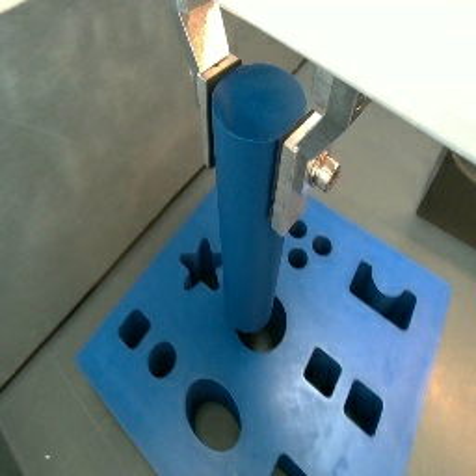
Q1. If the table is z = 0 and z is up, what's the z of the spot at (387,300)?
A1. approximately 45 millimeters

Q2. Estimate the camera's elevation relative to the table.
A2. approximately 272 millimeters

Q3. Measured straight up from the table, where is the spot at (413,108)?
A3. approximately 230 millimeters

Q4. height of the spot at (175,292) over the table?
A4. approximately 49 millimeters

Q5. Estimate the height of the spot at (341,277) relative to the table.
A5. approximately 50 millimeters

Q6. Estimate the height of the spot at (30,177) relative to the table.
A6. approximately 86 millimeters

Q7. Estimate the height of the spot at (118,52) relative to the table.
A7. approximately 114 millimeters

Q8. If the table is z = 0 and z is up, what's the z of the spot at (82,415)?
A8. approximately 0 millimeters

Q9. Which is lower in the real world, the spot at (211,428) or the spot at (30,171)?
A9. the spot at (211,428)

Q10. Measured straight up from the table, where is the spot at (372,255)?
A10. approximately 50 millimeters

